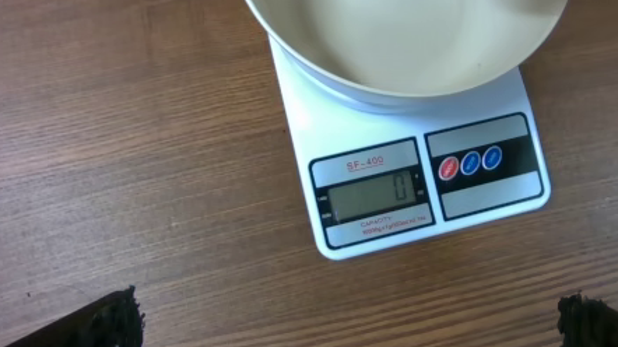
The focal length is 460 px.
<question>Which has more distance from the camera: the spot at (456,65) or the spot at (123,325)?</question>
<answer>the spot at (456,65)</answer>
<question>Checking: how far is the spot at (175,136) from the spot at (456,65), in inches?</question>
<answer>7.2 inches</answer>
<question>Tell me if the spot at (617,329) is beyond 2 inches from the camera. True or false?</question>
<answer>true</answer>
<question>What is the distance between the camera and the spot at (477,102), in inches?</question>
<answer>10.8 inches</answer>
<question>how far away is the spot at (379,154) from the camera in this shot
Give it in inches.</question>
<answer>10.8 inches</answer>
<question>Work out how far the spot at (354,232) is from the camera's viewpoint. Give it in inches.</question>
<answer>10.7 inches</answer>
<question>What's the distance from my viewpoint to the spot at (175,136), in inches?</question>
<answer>11.9 inches</answer>
